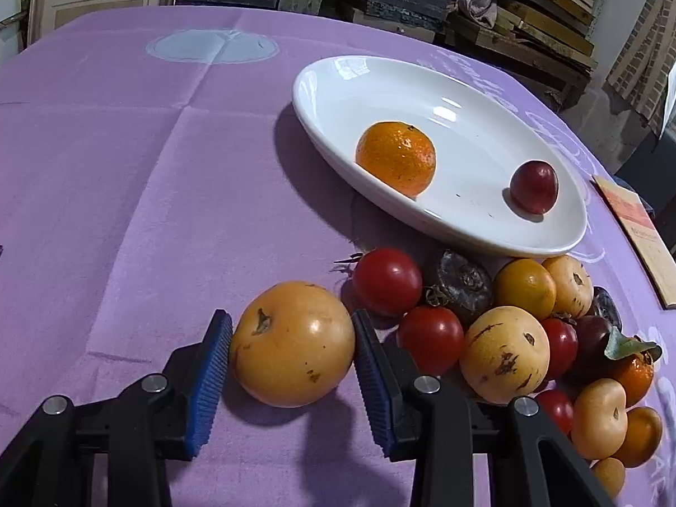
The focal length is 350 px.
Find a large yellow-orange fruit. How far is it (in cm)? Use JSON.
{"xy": [294, 338], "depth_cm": 9.9}
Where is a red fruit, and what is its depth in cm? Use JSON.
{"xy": [534, 181], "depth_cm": 20.4}
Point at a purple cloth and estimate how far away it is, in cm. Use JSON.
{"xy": [154, 191], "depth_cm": 18.8}
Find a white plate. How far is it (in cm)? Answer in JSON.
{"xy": [341, 96], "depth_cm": 27.8}
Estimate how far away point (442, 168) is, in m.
0.24
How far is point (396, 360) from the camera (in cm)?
8.7
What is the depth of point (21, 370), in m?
0.10
